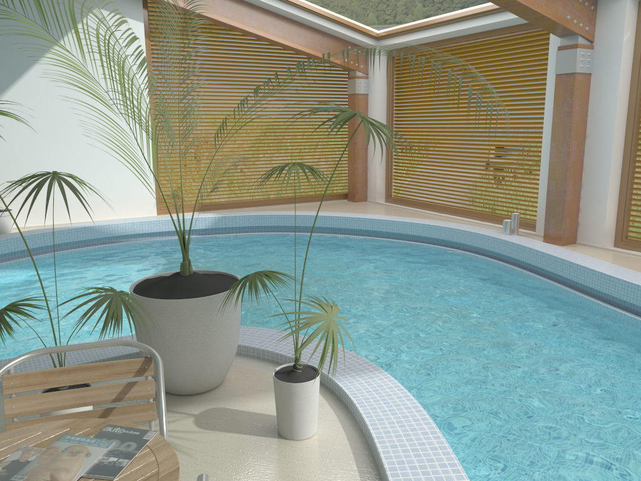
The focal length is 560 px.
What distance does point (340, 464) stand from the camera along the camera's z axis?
2650 mm

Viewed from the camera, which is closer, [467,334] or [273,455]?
[273,455]

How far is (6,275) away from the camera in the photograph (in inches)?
279

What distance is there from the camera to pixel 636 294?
532cm

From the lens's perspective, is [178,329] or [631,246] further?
[631,246]

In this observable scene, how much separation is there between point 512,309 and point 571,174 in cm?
252

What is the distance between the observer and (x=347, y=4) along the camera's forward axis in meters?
15.8

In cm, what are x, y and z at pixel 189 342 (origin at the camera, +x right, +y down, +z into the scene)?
(-74, 58, 314)

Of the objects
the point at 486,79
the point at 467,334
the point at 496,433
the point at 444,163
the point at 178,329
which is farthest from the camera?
the point at 444,163

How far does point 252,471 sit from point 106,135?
7.94 meters

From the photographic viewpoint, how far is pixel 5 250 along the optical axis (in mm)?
7697

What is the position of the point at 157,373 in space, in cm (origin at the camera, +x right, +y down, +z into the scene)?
(-62, 51, 211)

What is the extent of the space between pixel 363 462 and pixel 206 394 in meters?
1.13

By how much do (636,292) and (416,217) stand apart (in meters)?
4.61

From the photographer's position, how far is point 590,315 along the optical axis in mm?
5433

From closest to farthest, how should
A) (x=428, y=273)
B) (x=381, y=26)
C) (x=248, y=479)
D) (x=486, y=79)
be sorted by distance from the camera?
1. (x=248, y=479)
2. (x=428, y=273)
3. (x=486, y=79)
4. (x=381, y=26)

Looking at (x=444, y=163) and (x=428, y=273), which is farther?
(x=444, y=163)

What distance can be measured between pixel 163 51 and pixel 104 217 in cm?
679

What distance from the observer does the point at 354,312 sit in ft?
18.3

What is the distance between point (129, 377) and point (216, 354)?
1.05 meters

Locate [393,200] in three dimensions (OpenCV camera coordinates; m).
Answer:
(1.48, -0.82, 11.26)

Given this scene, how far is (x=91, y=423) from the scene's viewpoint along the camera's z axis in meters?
1.66

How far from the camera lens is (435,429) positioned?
279 centimetres
